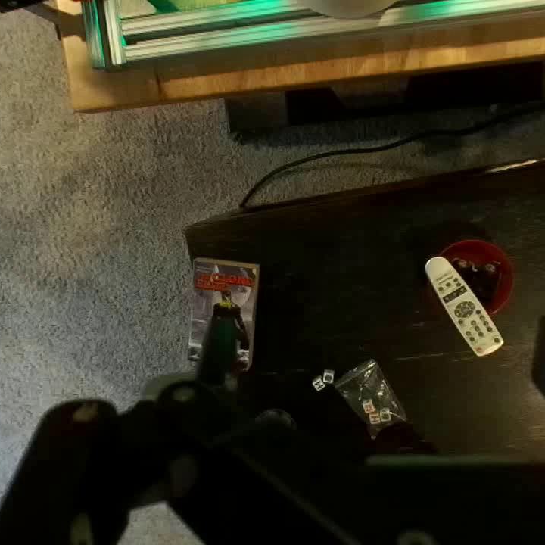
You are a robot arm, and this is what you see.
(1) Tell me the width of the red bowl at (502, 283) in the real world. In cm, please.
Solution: 6.7
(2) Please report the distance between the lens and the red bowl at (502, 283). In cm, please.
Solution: 79.2
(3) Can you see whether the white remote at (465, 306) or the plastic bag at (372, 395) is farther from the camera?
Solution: plastic bag
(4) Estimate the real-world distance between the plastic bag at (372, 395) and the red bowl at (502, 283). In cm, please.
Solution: 28.1
